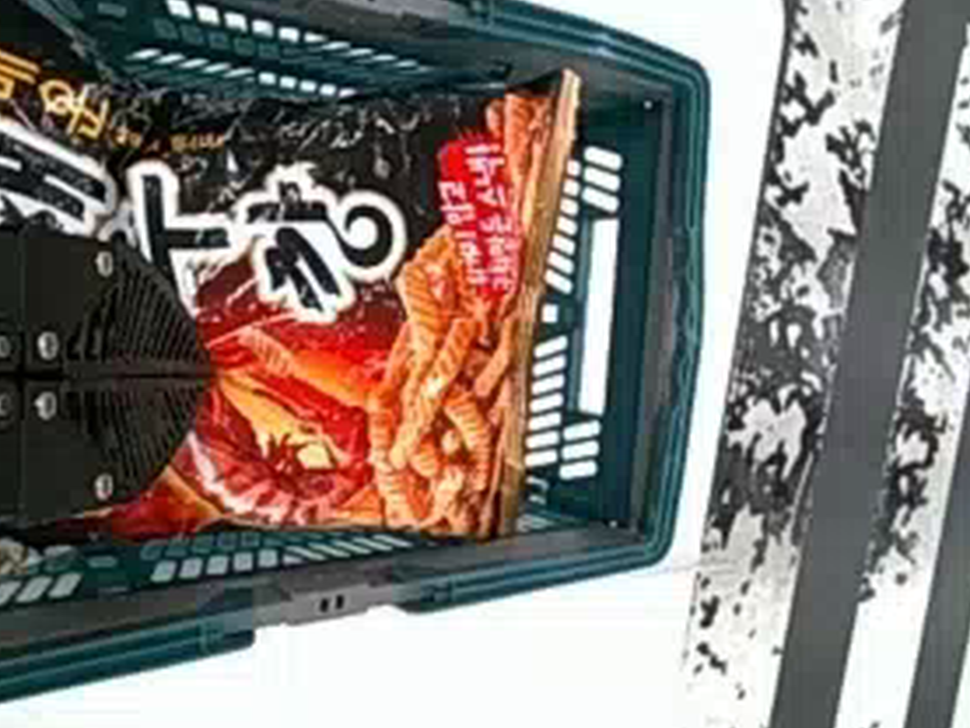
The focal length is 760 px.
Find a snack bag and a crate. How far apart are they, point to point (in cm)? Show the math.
Snack bag: pixel (348, 218), depth ≈ 26.8 cm
Crate: pixel (288, 29), depth ≈ 24.6 cm
Offset in the image plane ≈ 5.9 cm
Depth offset = 26.8 − 24.6 = 2.2 cm
Straight-line distance = √(offset in the image plane² + depth offset²) = √(5.9² + 2.2²) = 6.3 cm
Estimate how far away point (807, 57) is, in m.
1.766
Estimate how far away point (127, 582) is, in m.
0.229
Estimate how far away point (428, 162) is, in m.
0.276
